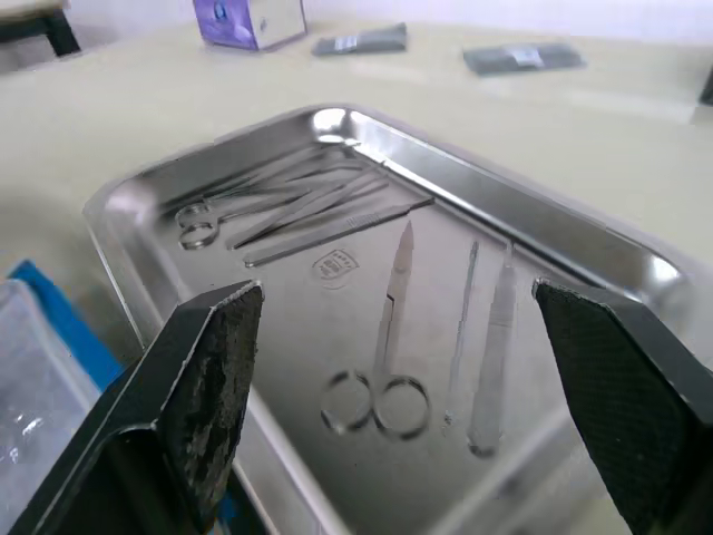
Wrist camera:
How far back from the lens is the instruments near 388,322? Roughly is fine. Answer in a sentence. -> In this image, the depth of the instruments near 388,322 is roughly 0.21 m.
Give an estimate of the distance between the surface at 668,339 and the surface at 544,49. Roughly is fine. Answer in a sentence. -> The surface at 544,49 lies at a distance from the surface at 668,339 of about 0.53 m.
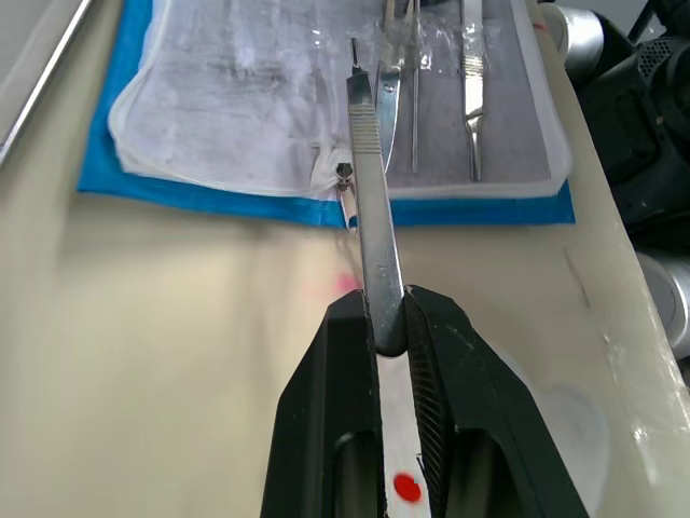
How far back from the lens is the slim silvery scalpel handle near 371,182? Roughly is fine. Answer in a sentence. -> In this image, the depth of the slim silvery scalpel handle near 371,182 is roughly 0.12 m.
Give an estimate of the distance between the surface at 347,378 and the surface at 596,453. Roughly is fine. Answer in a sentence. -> The surface at 596,453 lies at a distance from the surface at 347,378 of about 0.13 m.
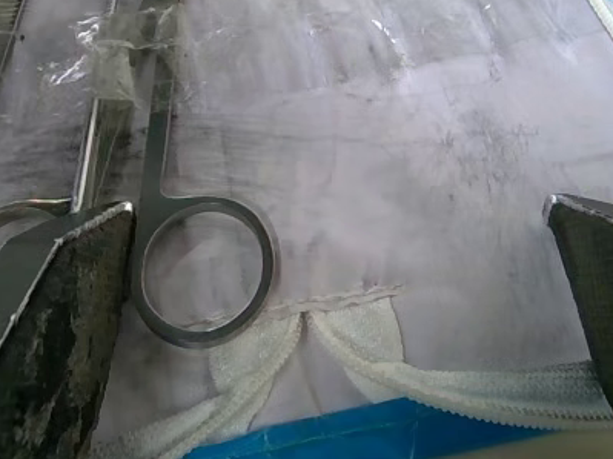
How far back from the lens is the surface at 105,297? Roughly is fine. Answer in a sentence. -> In this image, the depth of the surface at 105,297 is roughly 0.09 m.
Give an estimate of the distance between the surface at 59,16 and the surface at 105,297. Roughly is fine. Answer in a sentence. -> The surface at 105,297 lies at a distance from the surface at 59,16 of about 0.08 m.
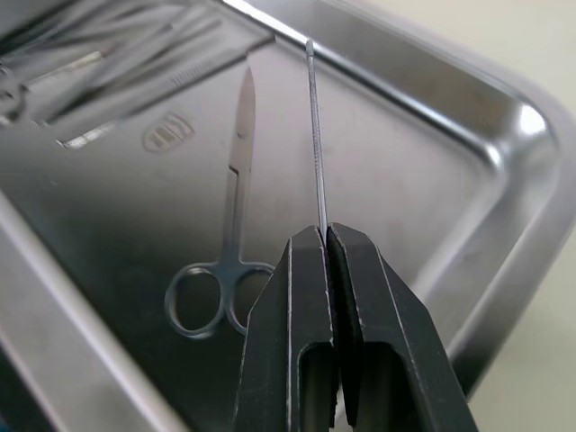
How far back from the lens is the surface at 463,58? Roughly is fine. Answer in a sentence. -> In this image, the depth of the surface at 463,58 is roughly 0.17 m.
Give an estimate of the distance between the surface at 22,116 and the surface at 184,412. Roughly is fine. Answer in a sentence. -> The surface at 184,412 lies at a distance from the surface at 22,116 of about 0.17 m.
